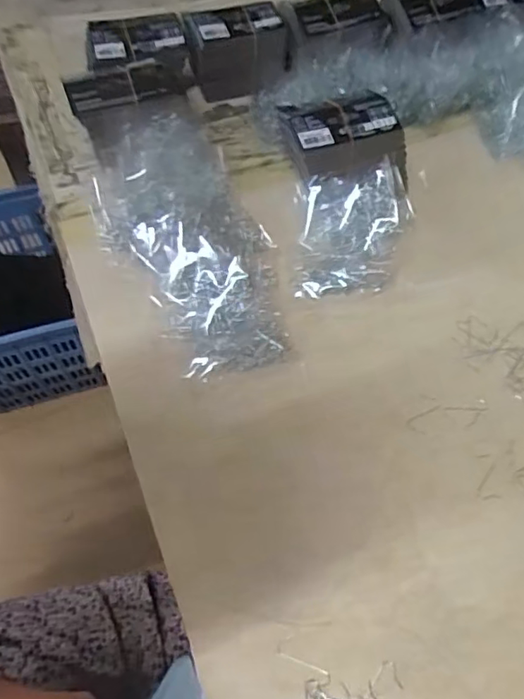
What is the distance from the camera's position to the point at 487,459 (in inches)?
15.66

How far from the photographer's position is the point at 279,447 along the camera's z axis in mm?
407

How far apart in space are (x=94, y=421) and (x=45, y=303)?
13.04 inches

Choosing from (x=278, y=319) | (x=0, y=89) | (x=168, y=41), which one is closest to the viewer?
(x=278, y=319)

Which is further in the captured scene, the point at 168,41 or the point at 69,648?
the point at 168,41

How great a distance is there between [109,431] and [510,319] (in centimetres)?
91.3

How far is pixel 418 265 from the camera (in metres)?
0.499

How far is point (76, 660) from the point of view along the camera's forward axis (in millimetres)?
487

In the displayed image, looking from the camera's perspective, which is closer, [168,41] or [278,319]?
[278,319]

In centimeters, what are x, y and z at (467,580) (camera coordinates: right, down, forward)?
(13.1, 14.7, 35.4)

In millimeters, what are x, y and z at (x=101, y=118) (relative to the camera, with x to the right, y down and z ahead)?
(-151, -217, 537)

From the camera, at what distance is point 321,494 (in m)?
0.385

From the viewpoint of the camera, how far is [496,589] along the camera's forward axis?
1.151 feet

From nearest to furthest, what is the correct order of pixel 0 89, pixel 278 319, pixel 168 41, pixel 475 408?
pixel 475 408 < pixel 278 319 < pixel 168 41 < pixel 0 89

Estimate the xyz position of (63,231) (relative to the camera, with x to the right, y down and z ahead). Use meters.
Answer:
(-0.191, -0.113, 0.548)

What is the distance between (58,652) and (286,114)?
525 mm

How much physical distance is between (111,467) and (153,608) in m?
0.637

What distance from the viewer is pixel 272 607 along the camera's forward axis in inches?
13.70

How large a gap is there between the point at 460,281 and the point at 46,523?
94.2 cm

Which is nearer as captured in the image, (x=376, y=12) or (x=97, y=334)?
(x=97, y=334)

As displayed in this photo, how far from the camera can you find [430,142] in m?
0.614

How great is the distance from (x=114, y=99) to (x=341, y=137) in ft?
0.710

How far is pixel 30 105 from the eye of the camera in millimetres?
663
